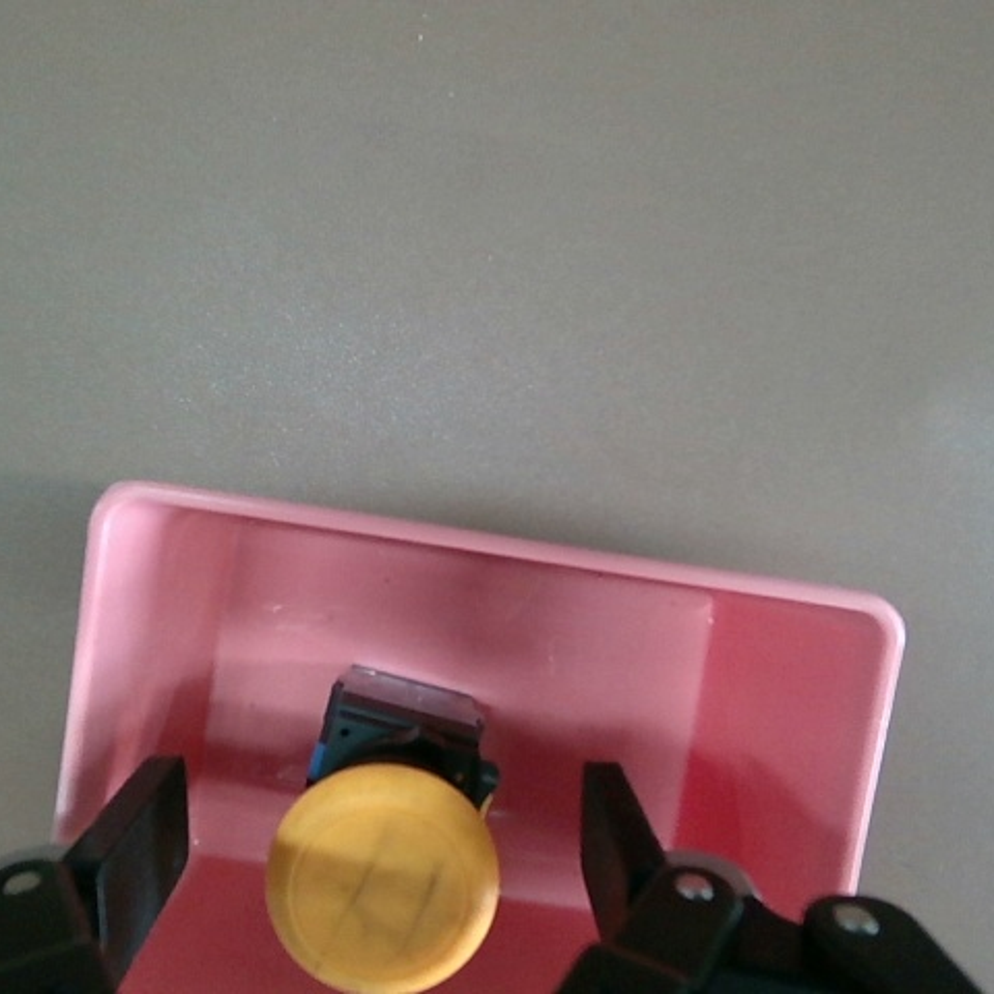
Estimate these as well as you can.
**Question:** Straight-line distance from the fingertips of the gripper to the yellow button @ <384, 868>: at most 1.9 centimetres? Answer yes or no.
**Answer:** no

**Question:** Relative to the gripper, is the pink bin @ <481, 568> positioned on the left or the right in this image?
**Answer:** right

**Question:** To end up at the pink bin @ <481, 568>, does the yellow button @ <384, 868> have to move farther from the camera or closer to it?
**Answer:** farther

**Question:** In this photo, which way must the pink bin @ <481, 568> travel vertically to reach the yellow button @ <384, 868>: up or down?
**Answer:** down

